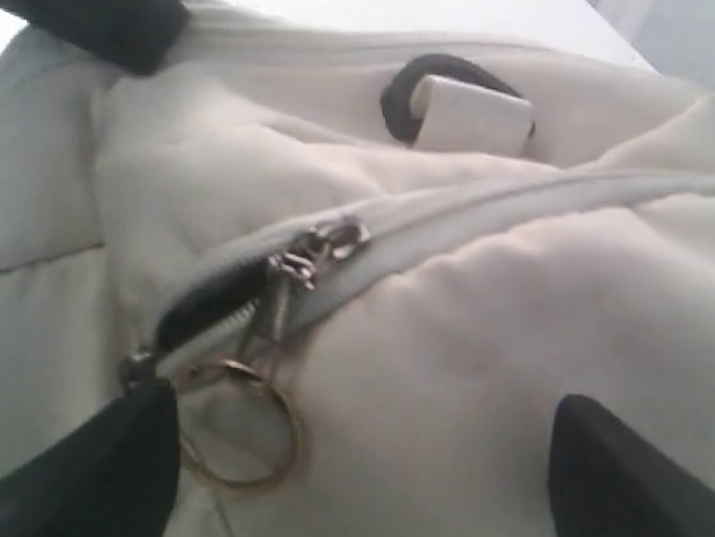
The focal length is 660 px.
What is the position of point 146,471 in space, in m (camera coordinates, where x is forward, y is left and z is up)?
(0.103, 0.032, -0.031)

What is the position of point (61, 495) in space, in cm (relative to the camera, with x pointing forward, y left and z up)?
(7.9, 3.4, -2.6)

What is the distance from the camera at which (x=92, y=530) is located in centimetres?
8.6

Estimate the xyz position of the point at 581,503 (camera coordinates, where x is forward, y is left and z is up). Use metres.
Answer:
(0.106, -0.035, -0.037)

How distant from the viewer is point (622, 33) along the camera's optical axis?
64.5cm

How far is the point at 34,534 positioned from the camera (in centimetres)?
7.1

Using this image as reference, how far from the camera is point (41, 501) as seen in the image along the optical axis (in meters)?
0.078

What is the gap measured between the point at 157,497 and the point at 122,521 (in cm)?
1.3

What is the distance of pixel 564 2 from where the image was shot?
0.575 m

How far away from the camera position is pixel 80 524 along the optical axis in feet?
0.270

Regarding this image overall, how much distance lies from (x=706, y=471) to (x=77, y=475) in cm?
11.5

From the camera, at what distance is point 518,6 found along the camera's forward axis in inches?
21.98

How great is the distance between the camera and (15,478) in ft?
0.274

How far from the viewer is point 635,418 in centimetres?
13.5
